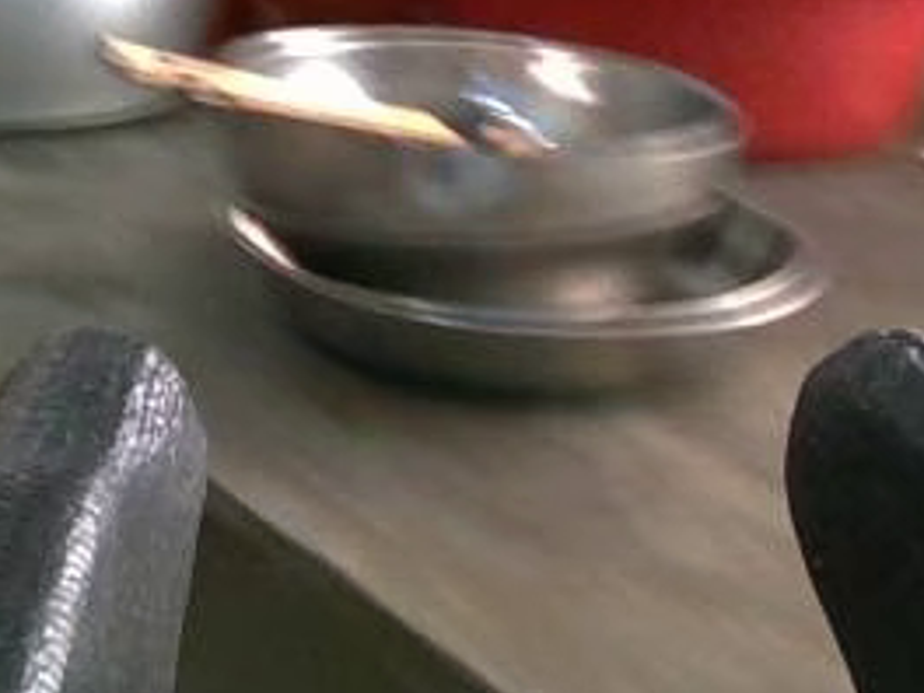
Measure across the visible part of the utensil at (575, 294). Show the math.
Actual size ≈ 14.6 cm
Edge pixels: (280, 303), (819, 288)
Apparent size = √((819 - 280)² + (303 - 288)²) = 539 px
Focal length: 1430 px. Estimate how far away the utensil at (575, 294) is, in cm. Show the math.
Distance from the camera = focal length × actual size / apparent size = 1430 × 14.6 / 539 = 38.7 cm
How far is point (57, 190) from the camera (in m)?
0.532
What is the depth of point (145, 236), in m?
0.487
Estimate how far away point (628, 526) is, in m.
0.318
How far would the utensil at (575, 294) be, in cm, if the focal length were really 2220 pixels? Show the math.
Distance from the camera = focal length × actual size / apparent size = 2220 × 14.6 / 539 = 60.1 cm
